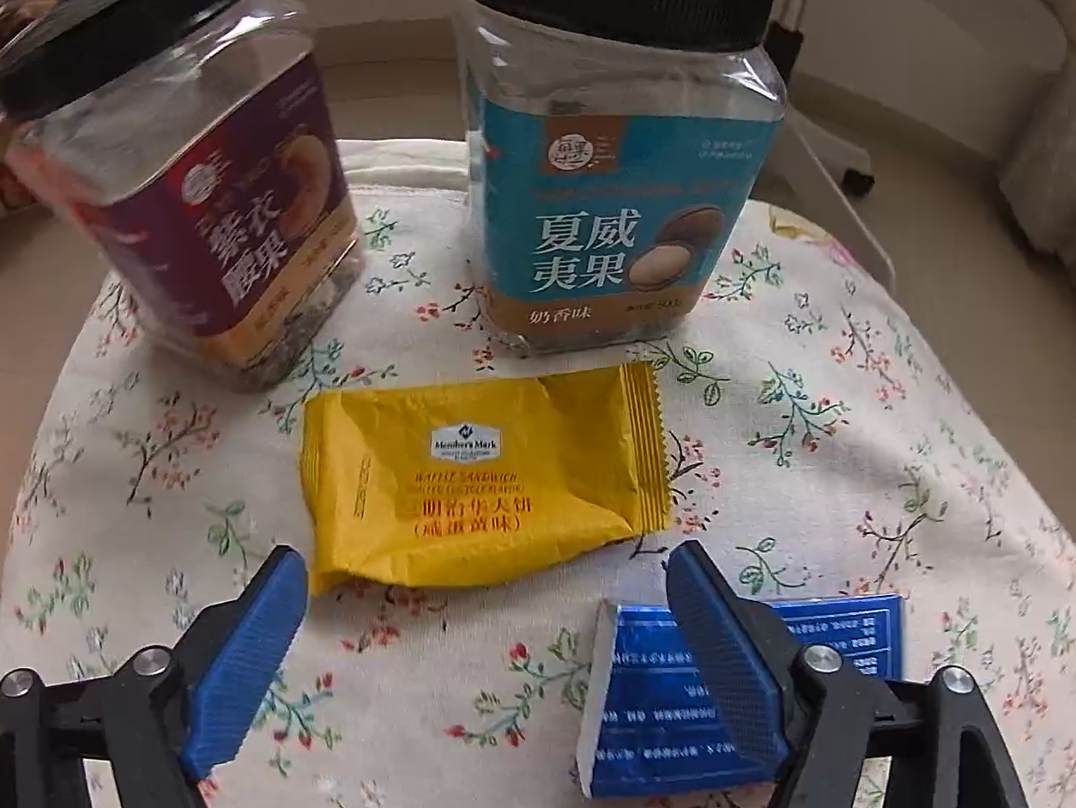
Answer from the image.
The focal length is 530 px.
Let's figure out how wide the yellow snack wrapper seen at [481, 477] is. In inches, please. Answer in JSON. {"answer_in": 3}
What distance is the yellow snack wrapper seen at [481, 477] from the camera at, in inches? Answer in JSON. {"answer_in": 7}
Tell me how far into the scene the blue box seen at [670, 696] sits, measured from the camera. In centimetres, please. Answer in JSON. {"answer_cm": 12}
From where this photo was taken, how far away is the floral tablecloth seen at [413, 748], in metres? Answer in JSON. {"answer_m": 0.15}
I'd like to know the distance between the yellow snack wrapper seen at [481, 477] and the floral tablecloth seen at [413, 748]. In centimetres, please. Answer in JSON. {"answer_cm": 10}
